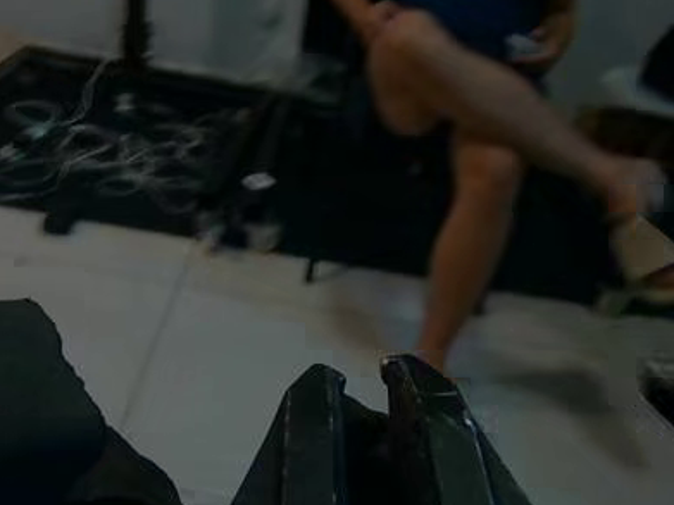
The depth of the seated person located at <480, 69> is 42.5 in.
The depth of point <304, 485> is 2.9 in.
The depth of point <493, 490> is 2.9 in.
The depth of point <269, 457> is 3.3 in.
The depth of point <590, 159> is 43.8 in.
The depth of point <493, 135> is 43.6 in.
